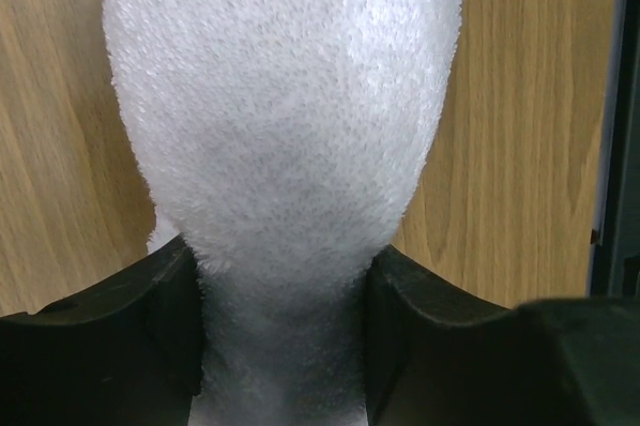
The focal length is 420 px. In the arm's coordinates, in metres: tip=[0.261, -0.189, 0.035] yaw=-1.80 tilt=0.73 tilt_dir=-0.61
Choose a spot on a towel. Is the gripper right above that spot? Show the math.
Towel: at (282, 47)
Going straight down, the gripper lands at: (284, 224)
Offset right in the image: about -0.015 m
Offset up in the image: about 0.056 m
Image right, in the arm's axes = (cos(yaw), sin(yaw)) = (cos(-1.80), sin(-1.80)) = (-0.227, -0.974)
Image up, in the arm's axes = (-sin(yaw), cos(yaw)) = (0.974, -0.227)
Move = offset right * image right + offset up * image up = -0.015 * (-0.227, -0.974) + 0.056 * (0.974, -0.227) = (0.058, 0.002) m
Target = tip + move = (0.261, -0.189) + (0.058, 0.002) = (0.319, -0.187) m
Length of the move = sqrt(0.058^2 + 0.002^2) = 0.058 m
Lined up (within 0.02 m)? 0.058 >= 0.02, so no
